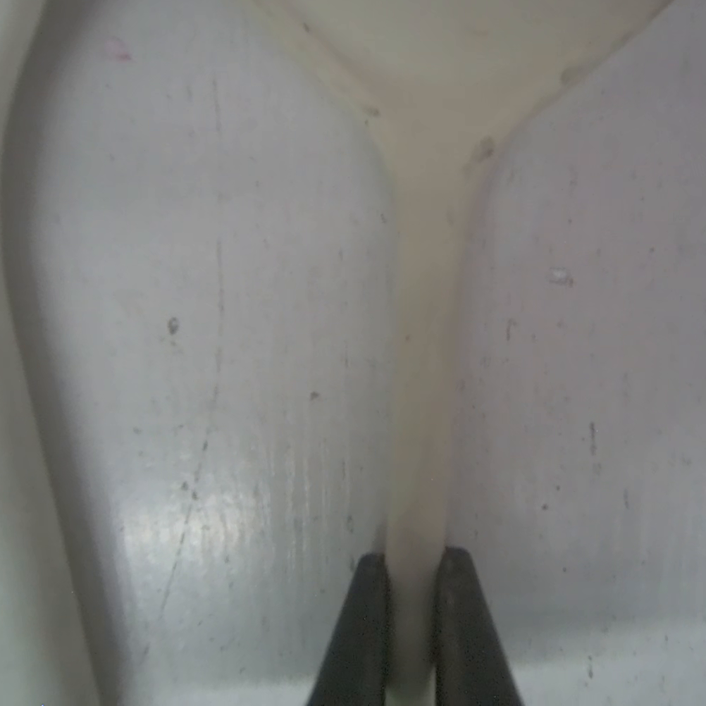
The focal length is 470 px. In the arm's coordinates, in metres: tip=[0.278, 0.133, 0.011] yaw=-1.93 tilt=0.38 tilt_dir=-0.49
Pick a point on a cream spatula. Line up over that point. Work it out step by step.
Cream spatula: pixel (420, 373)
Where the gripper would land: (373, 565)
Offset right in the image ~ 0.008 m
Offset up in the image ~ 0.038 m
Image right, in the arm's axes = (cos(yaw), sin(yaw)) = (cos(-1.93), sin(-1.93)) = (-0.352, -0.936)
Image up, in the arm's axes = (-sin(yaw), cos(yaw)) = (0.936, -0.352)
Move = offset right * image right + offset up * image up = 0.008 * (-0.352, -0.936) + 0.038 * (0.936, -0.352) = (0.033, -0.021) m
Target = tip + move = (0.278, 0.133) + (0.033, -0.021) = (0.311, 0.112) m
Distance to move = sqrt(0.033**2 + (-0.021)**2) = 0.039 m
Already lined up (within 0.02 m)? 0.039 >= 0.02, so no
